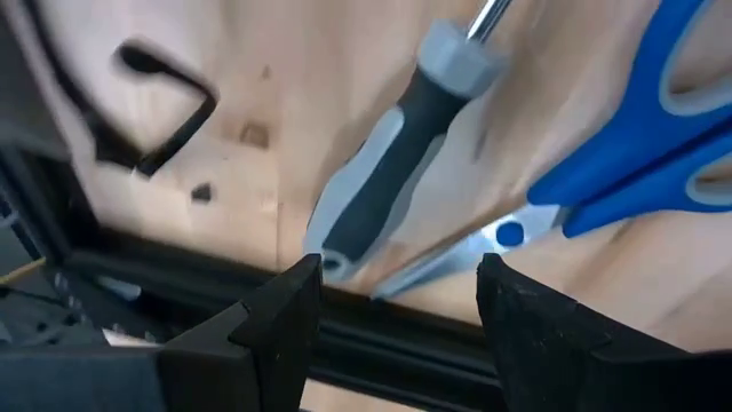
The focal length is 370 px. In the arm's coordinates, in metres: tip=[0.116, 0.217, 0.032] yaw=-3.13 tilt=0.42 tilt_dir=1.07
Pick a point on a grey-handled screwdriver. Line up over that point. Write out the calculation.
Grey-handled screwdriver: pixel (389, 172)
Where the gripper would land: (417, 197)
Offset right in the picture: about -0.008 m
Offset up in the picture: about 0.023 m
Picture right, in the arm's axes = (cos(yaw), sin(yaw)) = (cos(-3.13), sin(-3.13)) = (-1.000, -0.012)
Picture up, in the arm's axes = (-sin(yaw), cos(yaw)) = (0.012, -1.000)
Move = offset right * picture right + offset up * picture up = -0.008 * (-1.000, -0.012) + 0.023 * (0.012, -1.000) = (0.008, -0.023) m
Goal = tip + move = (0.116, 0.217) + (0.008, -0.023) = (0.124, 0.194) m
Distance to move = sqrt(0.008^2 + (-0.023)^2) = 0.024 m
Lined up before the move (within 0.02 m)? 0.024 >= 0.02, so no
